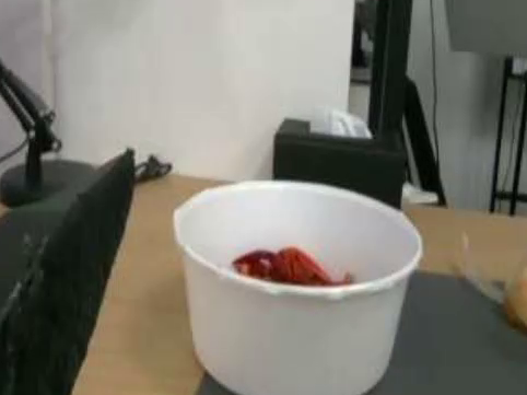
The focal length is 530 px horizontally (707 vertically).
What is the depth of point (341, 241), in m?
0.584
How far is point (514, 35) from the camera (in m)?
1.868
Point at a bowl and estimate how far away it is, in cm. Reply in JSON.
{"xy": [292, 348], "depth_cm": 41.4}
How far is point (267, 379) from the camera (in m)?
0.427
